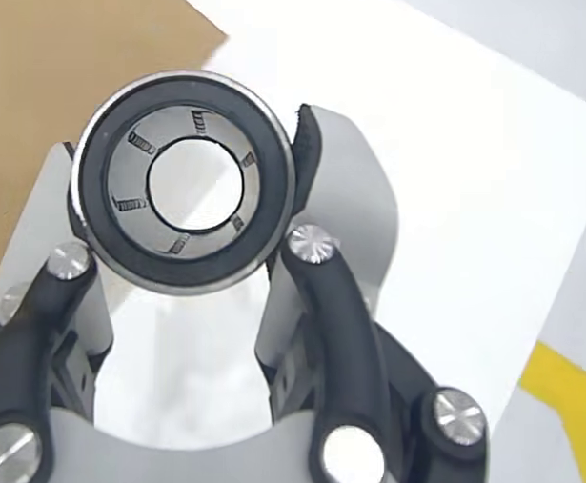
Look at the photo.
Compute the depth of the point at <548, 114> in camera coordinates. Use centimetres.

39.0 cm

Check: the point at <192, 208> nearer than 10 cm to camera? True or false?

False

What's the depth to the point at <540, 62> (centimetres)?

119.6 cm

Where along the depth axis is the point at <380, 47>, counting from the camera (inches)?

15.0 in

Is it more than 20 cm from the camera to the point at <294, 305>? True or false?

False

